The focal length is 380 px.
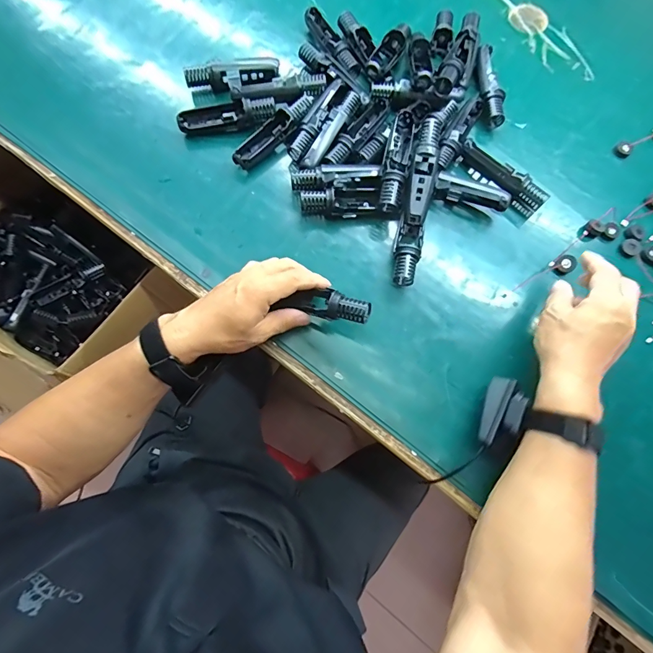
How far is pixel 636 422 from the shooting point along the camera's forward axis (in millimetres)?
411

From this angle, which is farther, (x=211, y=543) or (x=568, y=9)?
(x=568, y=9)

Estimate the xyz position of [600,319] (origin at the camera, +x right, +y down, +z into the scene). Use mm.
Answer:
(247, -6, 341)

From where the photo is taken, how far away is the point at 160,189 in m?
0.466

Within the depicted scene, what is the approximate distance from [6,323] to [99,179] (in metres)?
0.307

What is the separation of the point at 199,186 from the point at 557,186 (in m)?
0.447

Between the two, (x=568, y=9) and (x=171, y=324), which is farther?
(x=568, y=9)

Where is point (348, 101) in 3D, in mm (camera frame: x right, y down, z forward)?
(27, -282, 473)

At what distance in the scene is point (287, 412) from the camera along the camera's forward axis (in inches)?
44.06

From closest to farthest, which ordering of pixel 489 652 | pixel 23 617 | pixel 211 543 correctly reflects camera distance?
pixel 23 617, pixel 489 652, pixel 211 543

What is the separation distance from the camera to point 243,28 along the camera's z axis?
21.14 inches

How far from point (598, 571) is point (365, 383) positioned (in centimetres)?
29.1

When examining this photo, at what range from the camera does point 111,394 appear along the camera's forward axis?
35.6 cm

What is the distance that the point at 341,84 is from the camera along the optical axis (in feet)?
1.576

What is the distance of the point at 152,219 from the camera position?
0.460 meters

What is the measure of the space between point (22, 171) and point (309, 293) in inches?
31.23

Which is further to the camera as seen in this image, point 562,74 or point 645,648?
point 562,74

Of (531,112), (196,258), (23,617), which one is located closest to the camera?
(23,617)

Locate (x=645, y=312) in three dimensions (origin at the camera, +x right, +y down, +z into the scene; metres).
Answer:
(0.372, -0.016, 0.441)

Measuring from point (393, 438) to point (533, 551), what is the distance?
0.494ft

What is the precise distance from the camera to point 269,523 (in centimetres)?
46.5

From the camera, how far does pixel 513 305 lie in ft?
1.446

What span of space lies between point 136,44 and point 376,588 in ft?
3.015
